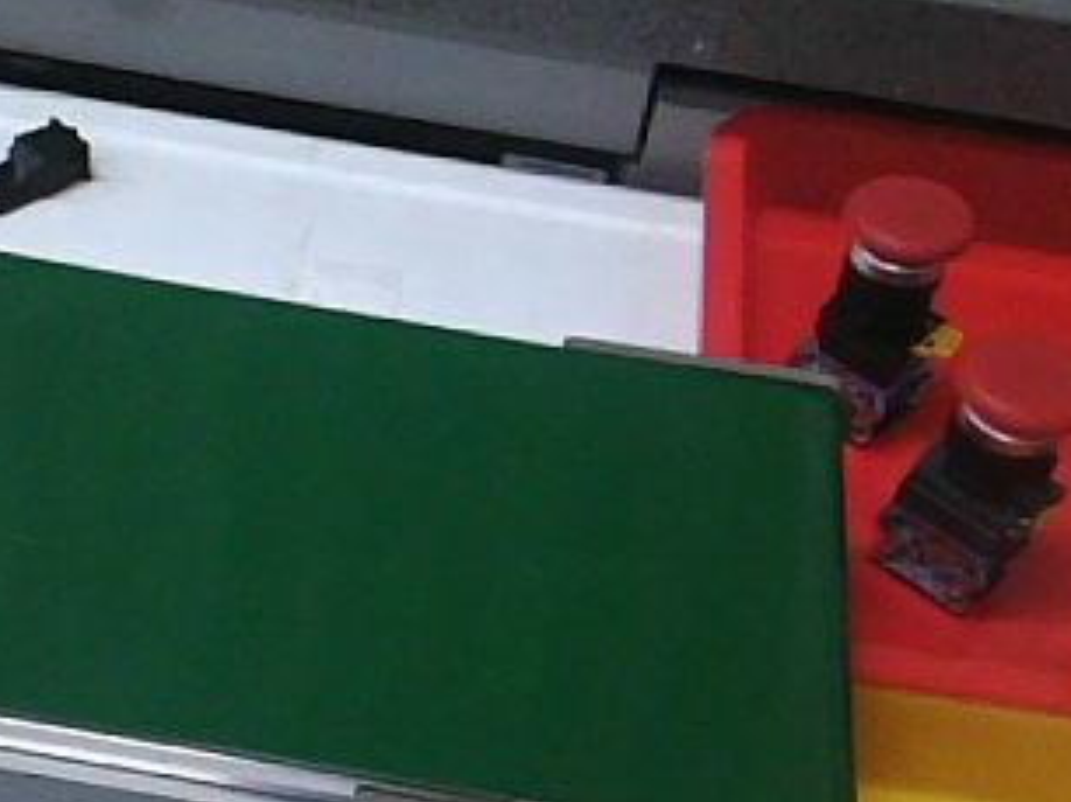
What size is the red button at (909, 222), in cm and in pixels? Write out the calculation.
True size ≈ 3.5 cm
Endpoints: (845, 222), (971, 222)
Apparent size = 971 − 845 = 126 px
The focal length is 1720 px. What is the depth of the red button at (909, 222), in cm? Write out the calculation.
Depth = focal length × true size / apparent size = 1720 × 3.5 / 126 = 47.8 cm
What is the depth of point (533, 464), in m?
0.44
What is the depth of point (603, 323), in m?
0.58
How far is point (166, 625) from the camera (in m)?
0.40
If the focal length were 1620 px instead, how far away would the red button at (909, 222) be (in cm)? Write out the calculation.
Depth = focal length × true size / apparent size = 1620 × 3.5 / 126 = 45.0 cm
